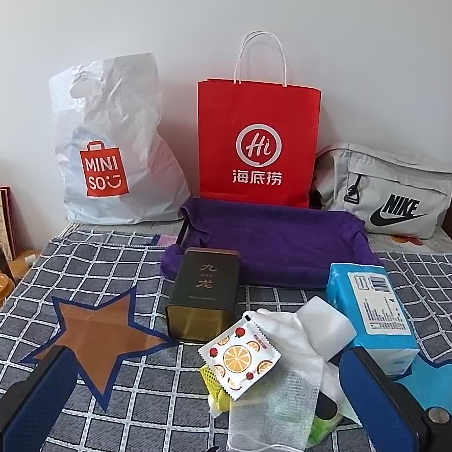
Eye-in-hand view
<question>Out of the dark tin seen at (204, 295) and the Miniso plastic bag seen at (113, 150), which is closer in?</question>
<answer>dark tin</answer>
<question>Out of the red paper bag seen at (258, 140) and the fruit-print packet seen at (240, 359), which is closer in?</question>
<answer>fruit-print packet</answer>
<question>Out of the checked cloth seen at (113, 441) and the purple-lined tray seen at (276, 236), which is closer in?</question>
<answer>checked cloth</answer>
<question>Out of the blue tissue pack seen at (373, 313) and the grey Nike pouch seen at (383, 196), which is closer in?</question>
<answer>blue tissue pack</answer>
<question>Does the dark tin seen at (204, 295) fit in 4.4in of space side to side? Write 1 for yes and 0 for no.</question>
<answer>1</answer>
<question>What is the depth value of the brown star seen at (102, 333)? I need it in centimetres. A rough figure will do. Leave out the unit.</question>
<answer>38</answer>
